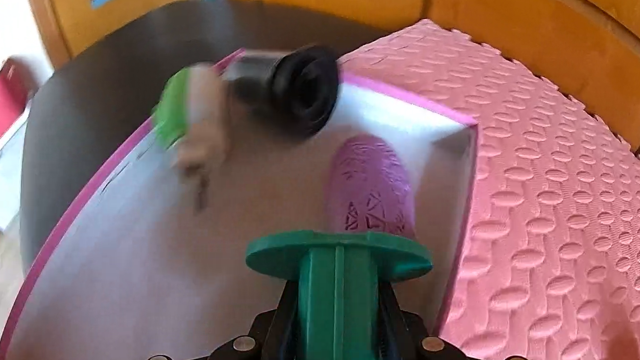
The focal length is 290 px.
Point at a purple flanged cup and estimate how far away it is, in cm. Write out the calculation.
Location: (368, 181)
Endpoints: (328, 181), (411, 188)
Size in the image = sqrt((411 - 328)**2 + (188 - 181)**2) = 83 px
True size ~ 4.0 cm
Distance from the camera = focal length * true size / size in the image = 290 * 4.0 / 83 = 14.0 cm
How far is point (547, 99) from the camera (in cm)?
24.6
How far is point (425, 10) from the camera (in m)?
0.332
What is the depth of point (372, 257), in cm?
9.9
